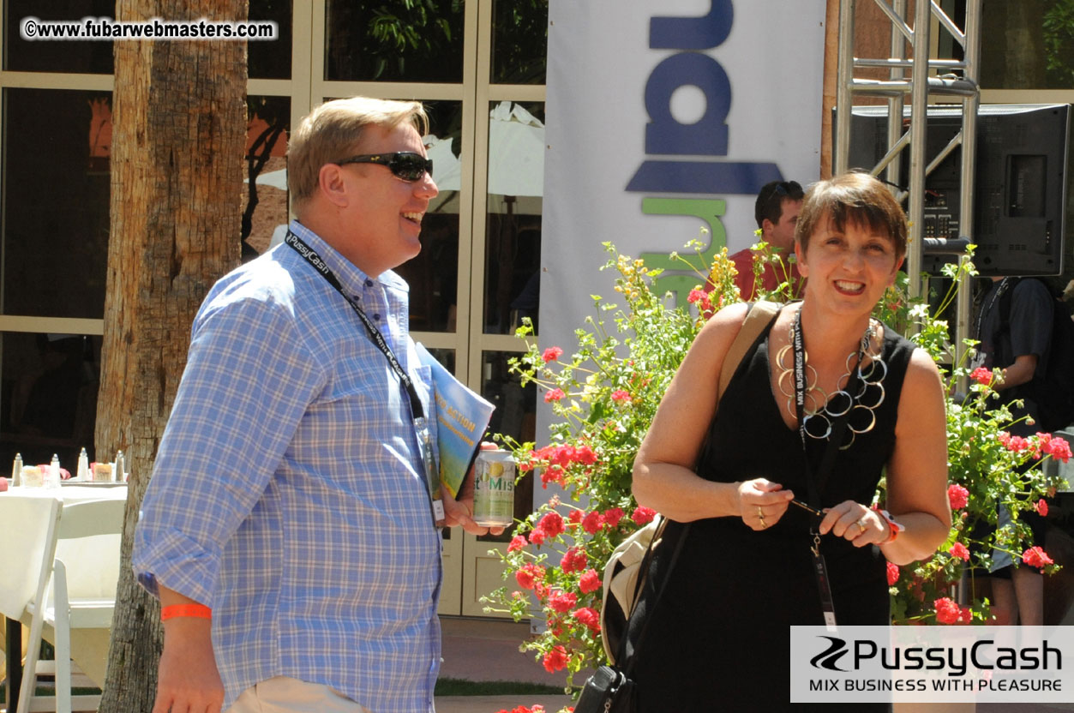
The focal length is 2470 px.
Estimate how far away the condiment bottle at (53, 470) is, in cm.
1103.1
